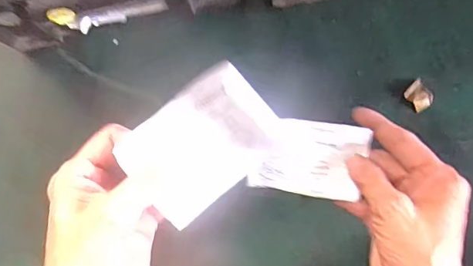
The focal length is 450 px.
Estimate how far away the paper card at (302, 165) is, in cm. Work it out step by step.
Edges: (247, 175), (359, 194)
Physical size ≈ 8.4 cm
Apparent size = √((359 - 247)² + (194 - 175)²) = 114 px
Distance = focal length × physical size / apparent size = 450 × 8.4 / 114 = 33.2 cm
